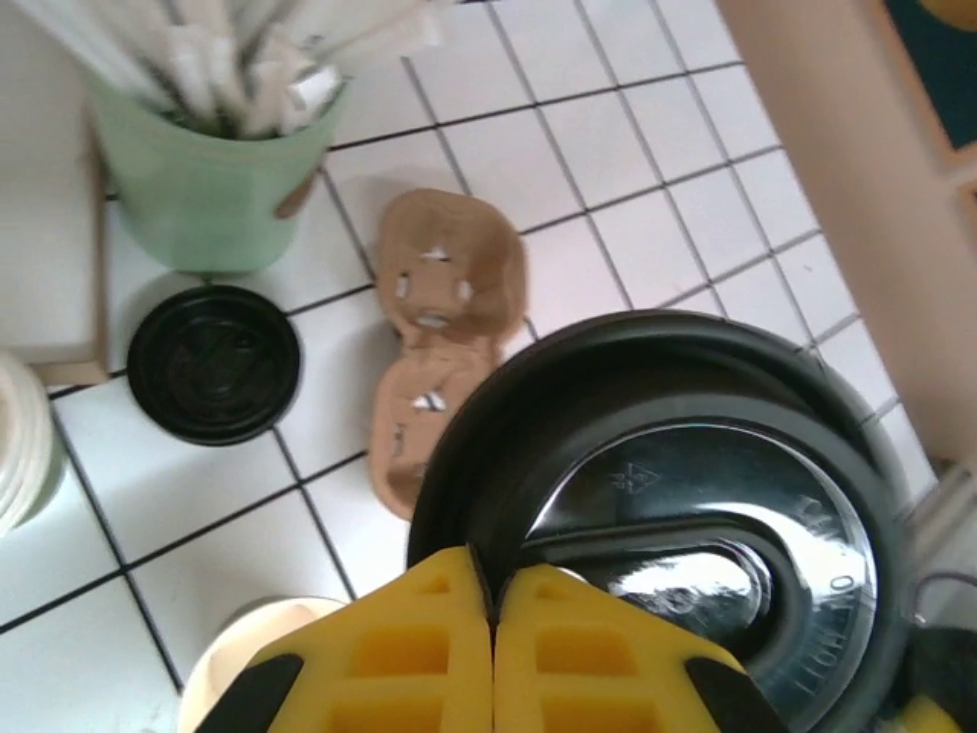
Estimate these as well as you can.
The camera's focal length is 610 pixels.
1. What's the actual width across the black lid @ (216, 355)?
The breadth of the black lid @ (216, 355) is about 8.7cm.
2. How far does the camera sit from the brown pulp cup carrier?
Looking through the camera, the brown pulp cup carrier is about 43.7cm away.
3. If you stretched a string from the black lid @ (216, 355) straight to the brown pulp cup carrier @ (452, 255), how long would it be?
The real-world distance between the black lid @ (216, 355) and the brown pulp cup carrier @ (452, 255) is approximately 17.7cm.
